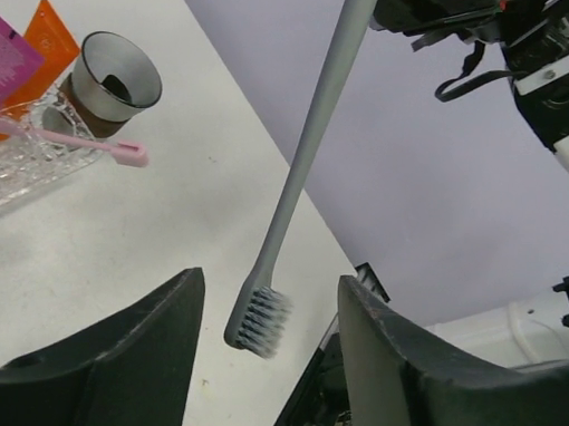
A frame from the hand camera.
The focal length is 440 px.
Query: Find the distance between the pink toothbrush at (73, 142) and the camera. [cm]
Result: 37.1cm.
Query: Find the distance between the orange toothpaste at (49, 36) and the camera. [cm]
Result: 32.8cm.
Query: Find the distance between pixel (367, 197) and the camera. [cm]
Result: 81.2cm.
